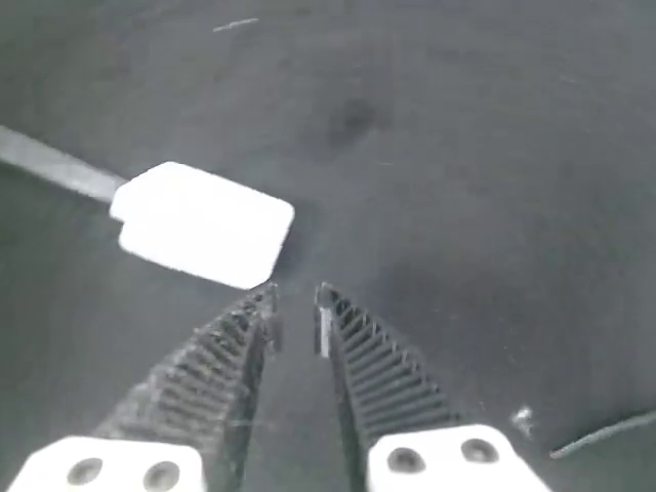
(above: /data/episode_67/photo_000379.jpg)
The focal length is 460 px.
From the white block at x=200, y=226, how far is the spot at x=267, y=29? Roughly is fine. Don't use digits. Seventy-nine millimetres
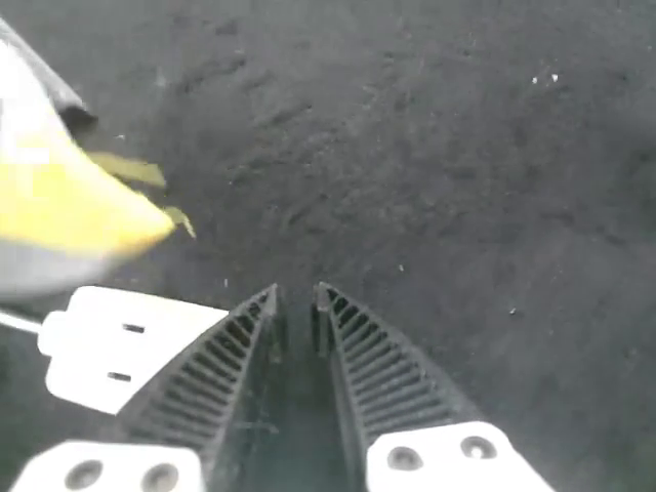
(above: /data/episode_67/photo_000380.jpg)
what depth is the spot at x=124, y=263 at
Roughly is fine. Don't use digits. One hundred forty-one millimetres
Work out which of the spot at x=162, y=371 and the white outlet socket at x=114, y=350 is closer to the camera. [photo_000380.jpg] The spot at x=162, y=371
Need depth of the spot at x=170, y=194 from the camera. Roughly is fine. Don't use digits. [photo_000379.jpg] One hundred sixty millimetres
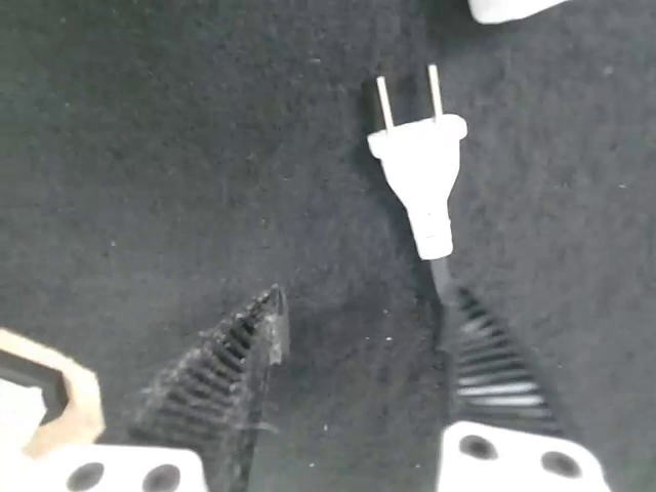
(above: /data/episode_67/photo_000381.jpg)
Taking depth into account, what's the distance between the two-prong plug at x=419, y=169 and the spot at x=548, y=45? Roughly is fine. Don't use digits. Forty-eight millimetres
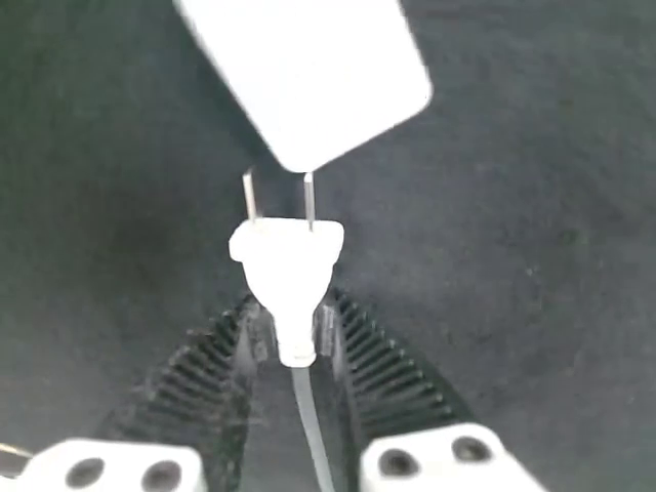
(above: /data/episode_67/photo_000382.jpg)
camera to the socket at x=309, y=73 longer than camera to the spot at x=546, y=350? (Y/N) N
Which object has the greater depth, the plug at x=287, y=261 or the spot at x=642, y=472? The spot at x=642, y=472
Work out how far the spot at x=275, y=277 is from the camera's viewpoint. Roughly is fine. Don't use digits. One hundred ten millimetres
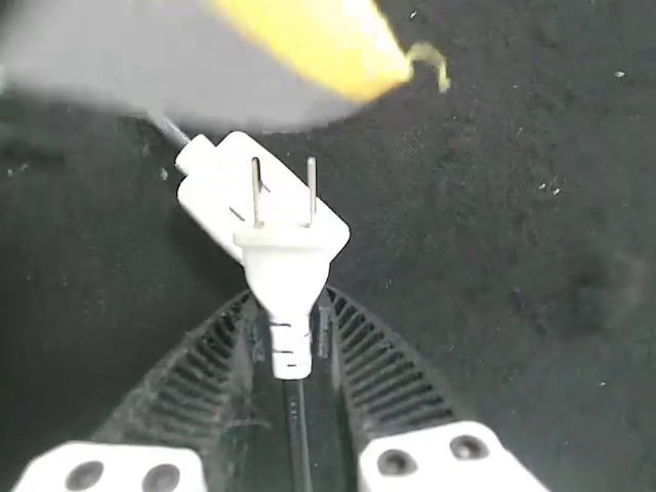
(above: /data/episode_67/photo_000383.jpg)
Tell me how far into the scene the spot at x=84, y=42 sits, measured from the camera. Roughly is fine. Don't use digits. One hundred forty-seven millimetres
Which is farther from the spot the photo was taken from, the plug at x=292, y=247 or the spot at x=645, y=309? The spot at x=645, y=309
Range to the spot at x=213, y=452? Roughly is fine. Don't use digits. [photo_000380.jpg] Seventy-eight millimetres
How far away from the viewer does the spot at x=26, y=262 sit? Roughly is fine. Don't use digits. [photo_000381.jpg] One hundred twenty-nine millimetres
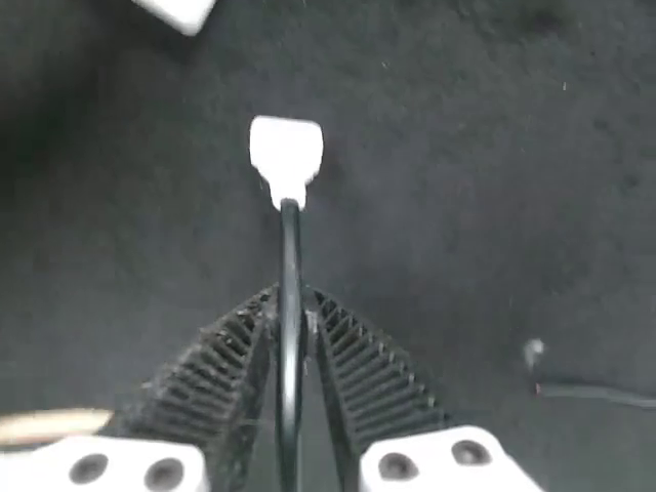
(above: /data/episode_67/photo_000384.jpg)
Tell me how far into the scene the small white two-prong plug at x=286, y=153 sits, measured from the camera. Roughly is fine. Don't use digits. One hundred forty-six millimetres
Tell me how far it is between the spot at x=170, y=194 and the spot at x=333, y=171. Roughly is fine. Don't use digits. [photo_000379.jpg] Sixty-one millimetres
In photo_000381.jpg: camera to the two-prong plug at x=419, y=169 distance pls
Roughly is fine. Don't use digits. One hundred twenty-four millimetres
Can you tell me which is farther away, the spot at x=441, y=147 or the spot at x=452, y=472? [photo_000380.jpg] The spot at x=441, y=147
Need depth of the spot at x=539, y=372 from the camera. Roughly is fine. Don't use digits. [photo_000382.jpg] One hundred thirty-nine millimetres
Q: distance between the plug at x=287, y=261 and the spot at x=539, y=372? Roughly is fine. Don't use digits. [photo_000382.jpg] Eighty-six millimetres
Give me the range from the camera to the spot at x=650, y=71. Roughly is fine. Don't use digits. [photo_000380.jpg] One hundred fifty-eight millimetres
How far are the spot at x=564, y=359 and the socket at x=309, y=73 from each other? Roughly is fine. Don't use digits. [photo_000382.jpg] One hundred eleven millimetres
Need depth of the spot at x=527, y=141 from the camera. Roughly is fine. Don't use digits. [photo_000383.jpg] One hundred eighty-nine millimetres
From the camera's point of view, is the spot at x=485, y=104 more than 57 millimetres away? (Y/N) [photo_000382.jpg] Y
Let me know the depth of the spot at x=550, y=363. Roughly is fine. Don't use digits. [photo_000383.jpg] One hundred eighty-eight millimetres
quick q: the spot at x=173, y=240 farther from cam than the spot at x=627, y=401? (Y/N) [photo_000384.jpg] N
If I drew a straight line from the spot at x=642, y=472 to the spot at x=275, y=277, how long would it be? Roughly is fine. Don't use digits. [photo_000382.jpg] One hundred fifty millimetres
